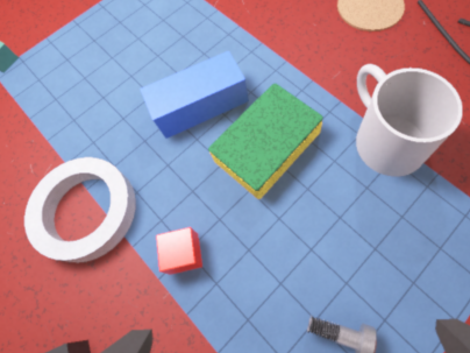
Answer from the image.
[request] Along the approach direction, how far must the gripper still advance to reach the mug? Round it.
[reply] 31 centimetres
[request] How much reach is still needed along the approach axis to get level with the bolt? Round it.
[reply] 17 centimetres
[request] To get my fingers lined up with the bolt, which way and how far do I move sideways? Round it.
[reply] 7 centimetres to the right
